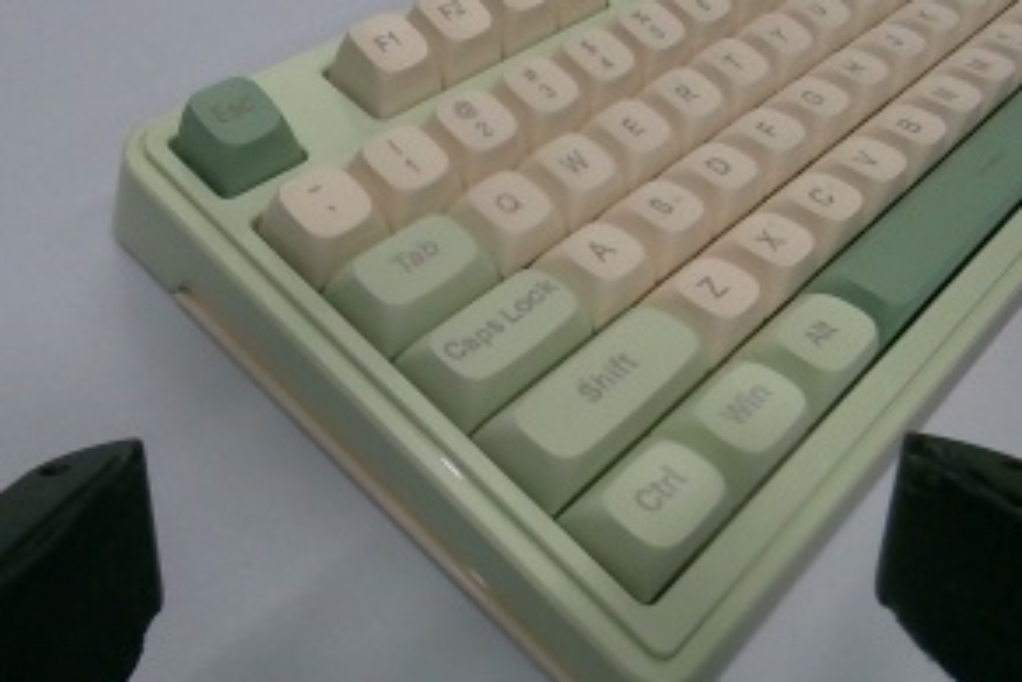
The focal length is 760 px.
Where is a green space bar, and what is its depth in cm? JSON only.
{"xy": [887, 271], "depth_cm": 14.3}
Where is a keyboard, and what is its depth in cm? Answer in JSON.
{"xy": [603, 250], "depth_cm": 13.8}
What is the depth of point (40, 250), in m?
0.170
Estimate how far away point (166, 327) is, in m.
0.161
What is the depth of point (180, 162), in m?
0.145
